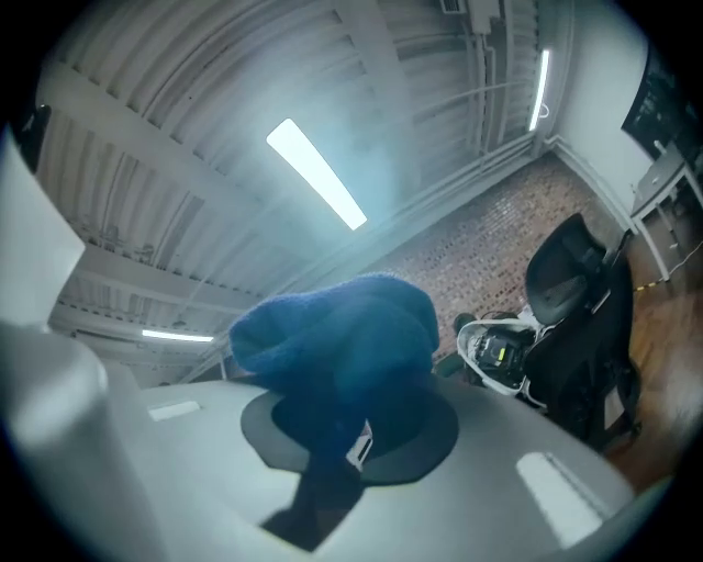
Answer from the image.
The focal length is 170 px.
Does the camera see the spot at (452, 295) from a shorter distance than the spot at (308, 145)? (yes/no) no
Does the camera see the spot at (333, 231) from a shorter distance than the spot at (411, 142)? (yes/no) no
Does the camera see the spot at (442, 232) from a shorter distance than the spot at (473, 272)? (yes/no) no
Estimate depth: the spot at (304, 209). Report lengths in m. 1.88 m
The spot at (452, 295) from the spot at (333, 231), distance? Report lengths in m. 1.87 m
